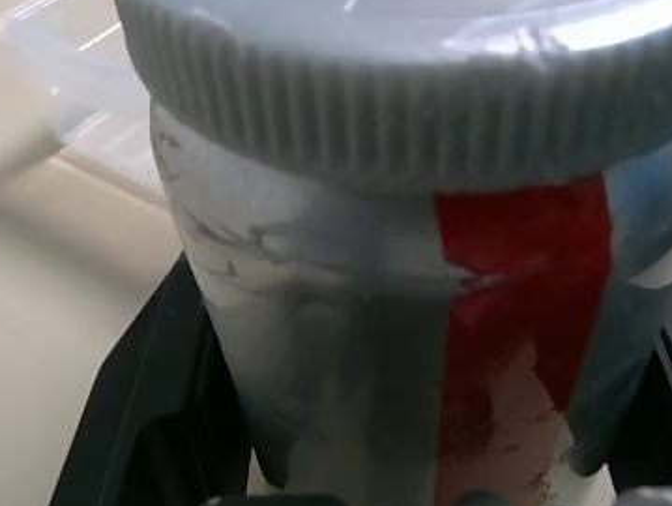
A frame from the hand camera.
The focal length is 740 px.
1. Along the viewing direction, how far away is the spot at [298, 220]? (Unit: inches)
Around 2.4 in
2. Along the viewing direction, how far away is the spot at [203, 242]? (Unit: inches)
Around 2.8 in
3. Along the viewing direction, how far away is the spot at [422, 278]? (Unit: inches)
Around 2.4 in
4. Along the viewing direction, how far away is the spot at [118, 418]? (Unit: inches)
Around 3.2 in
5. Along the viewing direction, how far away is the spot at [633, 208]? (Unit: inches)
Around 2.3 in
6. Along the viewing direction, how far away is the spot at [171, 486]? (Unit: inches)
Around 3.3 in
